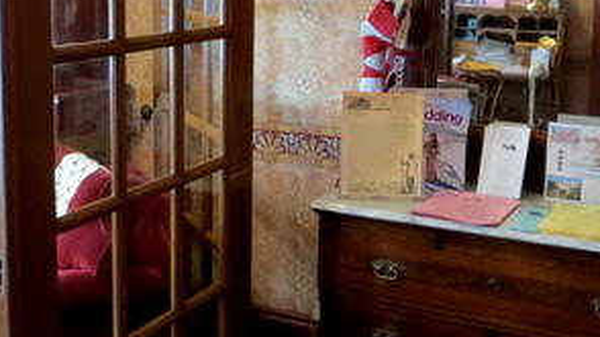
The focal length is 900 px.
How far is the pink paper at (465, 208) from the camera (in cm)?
227.3
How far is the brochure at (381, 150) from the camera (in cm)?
236.3
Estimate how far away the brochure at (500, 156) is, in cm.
240.4
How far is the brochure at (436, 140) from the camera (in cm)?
244.7
